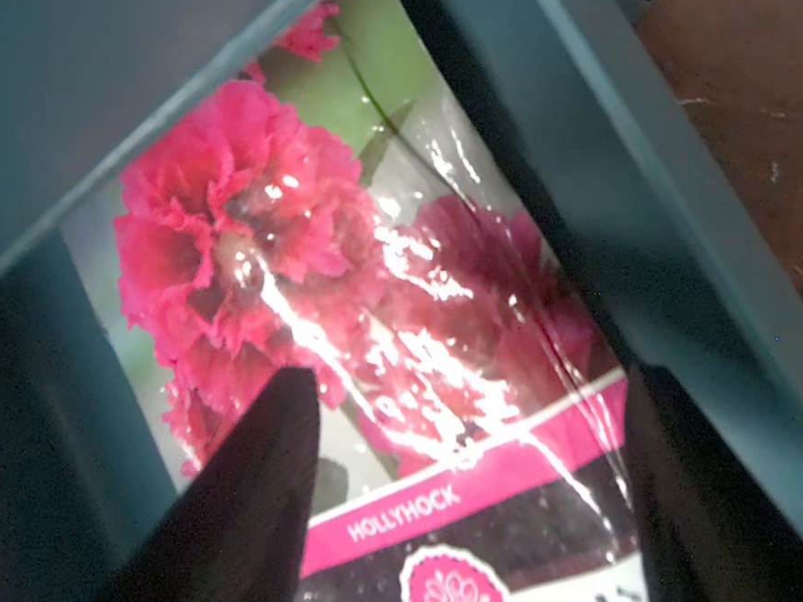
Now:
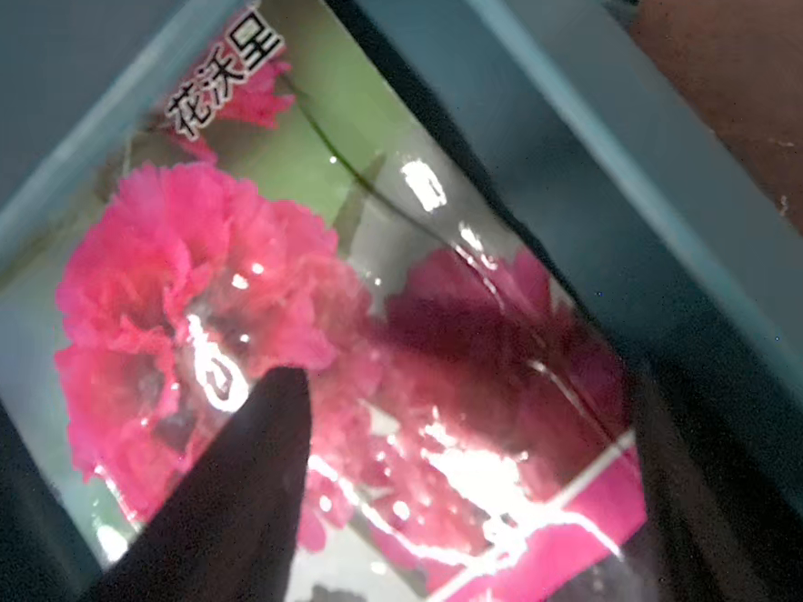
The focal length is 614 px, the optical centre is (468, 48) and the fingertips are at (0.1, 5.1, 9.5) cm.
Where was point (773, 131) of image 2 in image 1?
[765, 102]
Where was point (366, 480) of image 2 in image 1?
[359, 376]
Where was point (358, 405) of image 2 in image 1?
[362, 312]
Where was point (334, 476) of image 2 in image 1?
[333, 365]
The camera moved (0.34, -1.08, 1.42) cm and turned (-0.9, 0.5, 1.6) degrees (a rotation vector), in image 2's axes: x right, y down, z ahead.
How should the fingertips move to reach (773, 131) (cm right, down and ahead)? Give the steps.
Match in image 1: (765, 102)
Lens distortion: small
Corrected for the turn = (765, 102) rotated by (0.9, -0.5, -1.6) degrees = (759, 84)
Parallax in y = 84 - 131 = -47 px
Pixels from centre = 84 - 48 = 36 px
Depth = (focal length * move down - pixels from centre * move ahead) / parallax = (614 * (-1.08) - 36 * 1.42) / (-47) = (-663.12 - 51.12) / (-47) = -714.24 / (-47) = 15.2 cm
Right of the camera ~ 7.6 cm
Down from the camera ~ 1.9 cm
From the fingertips = (right, down, depth) - fingertips = (7.6, 1.9, 15.2) - (0.1, 5.1, 9.5) = (7.5, -3.2, 5.7) cm
Between the fingers? no
